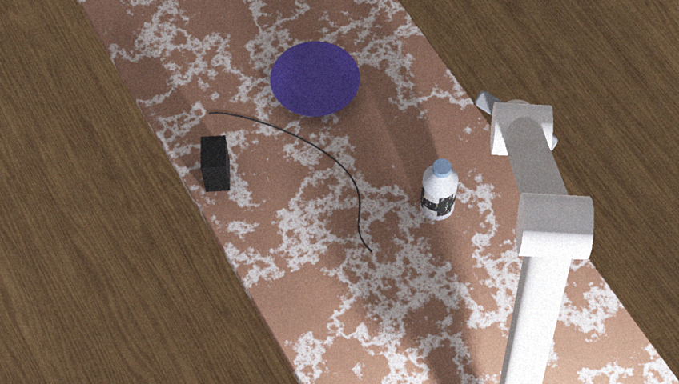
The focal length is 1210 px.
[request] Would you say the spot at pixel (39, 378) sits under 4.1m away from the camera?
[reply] Yep.
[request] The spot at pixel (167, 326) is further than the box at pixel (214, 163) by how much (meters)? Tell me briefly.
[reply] The spot at pixel (167, 326) is farther by 0.85m.
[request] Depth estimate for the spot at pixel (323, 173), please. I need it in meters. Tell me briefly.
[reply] Approximately 2.11m.
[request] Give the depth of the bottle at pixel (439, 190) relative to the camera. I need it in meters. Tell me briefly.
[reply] That's 1.98m.
